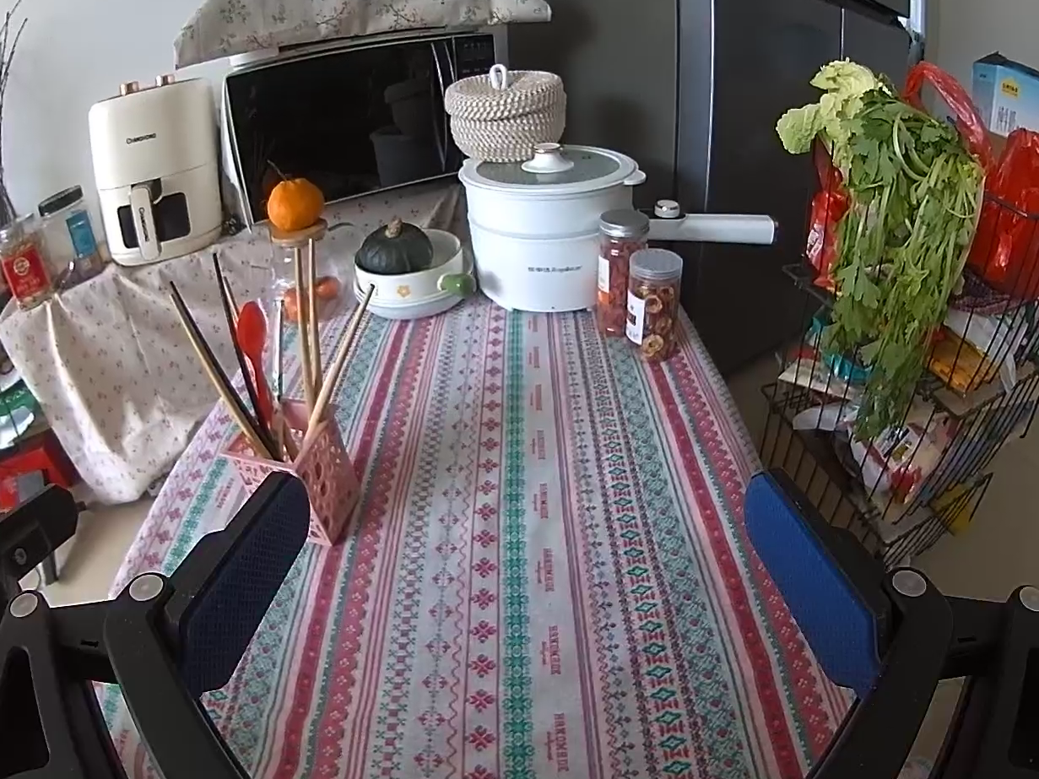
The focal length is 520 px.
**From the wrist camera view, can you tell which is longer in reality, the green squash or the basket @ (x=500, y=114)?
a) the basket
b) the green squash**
a) the basket

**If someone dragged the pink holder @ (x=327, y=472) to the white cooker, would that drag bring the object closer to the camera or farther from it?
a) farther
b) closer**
a) farther

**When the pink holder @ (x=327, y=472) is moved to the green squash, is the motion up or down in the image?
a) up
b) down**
a) up

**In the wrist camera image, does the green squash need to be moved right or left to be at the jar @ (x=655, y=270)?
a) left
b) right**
b) right

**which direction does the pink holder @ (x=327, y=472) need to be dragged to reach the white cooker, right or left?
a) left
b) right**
b) right

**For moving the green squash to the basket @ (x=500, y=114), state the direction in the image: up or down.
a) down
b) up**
b) up

